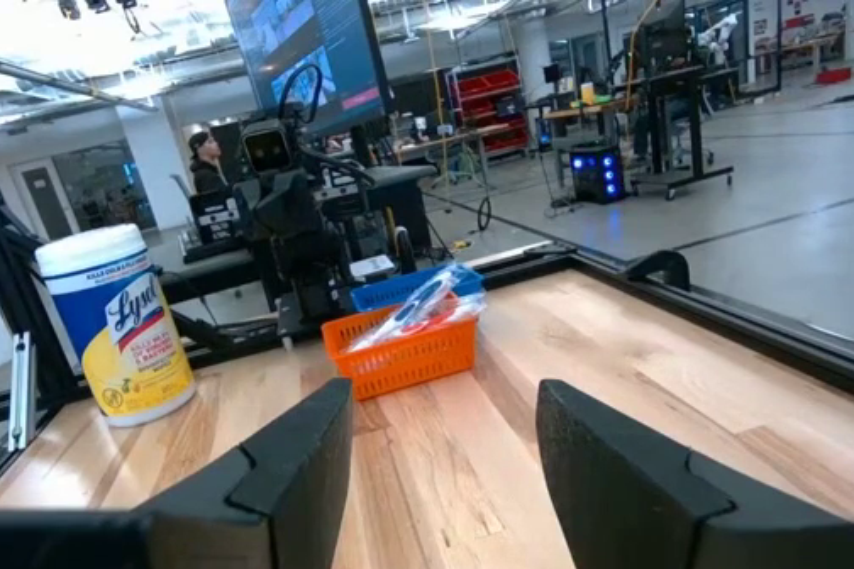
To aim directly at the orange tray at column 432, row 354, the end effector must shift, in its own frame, down.
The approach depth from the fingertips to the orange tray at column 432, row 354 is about 382 millimetres.
